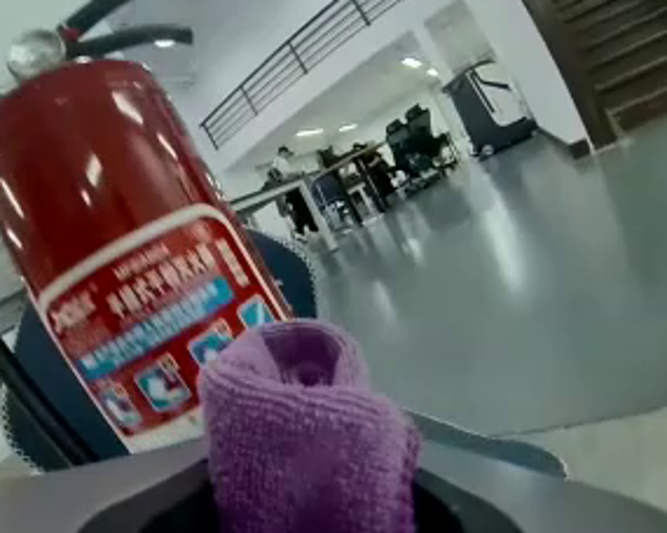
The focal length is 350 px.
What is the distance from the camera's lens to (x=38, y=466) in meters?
0.292

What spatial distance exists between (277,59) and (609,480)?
251.82 inches

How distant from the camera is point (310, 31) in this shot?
5027 mm

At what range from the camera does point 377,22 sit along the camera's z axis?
4.494 m

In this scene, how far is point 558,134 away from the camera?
207.1cm

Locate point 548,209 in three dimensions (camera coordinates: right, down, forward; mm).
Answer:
(786, -203, 1177)

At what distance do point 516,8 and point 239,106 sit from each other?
5.357m

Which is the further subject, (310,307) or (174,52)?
(174,52)

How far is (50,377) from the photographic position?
0.336m

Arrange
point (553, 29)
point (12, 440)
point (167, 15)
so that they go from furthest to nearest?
point (167, 15) > point (553, 29) > point (12, 440)

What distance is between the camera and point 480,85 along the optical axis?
3206mm

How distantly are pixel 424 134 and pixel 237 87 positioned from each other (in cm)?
363.6

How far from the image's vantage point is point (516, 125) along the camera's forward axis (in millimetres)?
3206

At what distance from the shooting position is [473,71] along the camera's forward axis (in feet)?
10.420

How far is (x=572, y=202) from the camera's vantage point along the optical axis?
3.664 feet

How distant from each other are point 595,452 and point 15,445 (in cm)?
63.6

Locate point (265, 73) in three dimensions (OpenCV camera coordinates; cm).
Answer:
(-114.1, -331.0, 550.2)

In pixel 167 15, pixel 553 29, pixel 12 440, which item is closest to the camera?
pixel 12 440

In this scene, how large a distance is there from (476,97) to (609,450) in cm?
370.4

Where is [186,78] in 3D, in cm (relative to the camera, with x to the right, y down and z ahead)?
(-281.4, -362.6, 595.3)

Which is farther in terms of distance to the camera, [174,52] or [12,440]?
[174,52]

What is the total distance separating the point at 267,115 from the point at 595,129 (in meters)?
5.321
